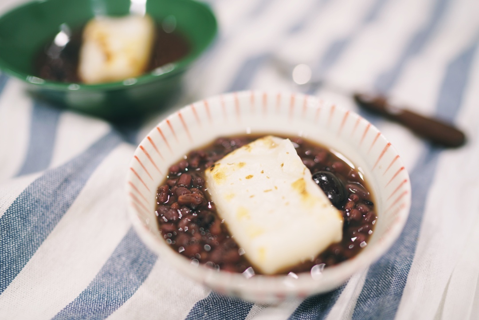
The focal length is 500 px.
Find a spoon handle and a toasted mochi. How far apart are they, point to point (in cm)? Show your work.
Spoon handle: at (414, 120), depth ≈ 29.2 cm
Toasted mochi: at (272, 204), depth ≈ 19.7 cm
Gap across the image ≈ 9.8 cm
Depth gap = 29.2 - 19.7 = 9.5 cm
Straight-line distance = √(gap across the image² + depth gap²) = √(9.8² + 9.5²) = 13.6 cm
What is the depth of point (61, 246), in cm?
23.5
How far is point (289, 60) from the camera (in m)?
0.361
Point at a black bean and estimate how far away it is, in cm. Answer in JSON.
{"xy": [331, 187], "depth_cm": 21.3}
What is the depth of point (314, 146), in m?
0.240
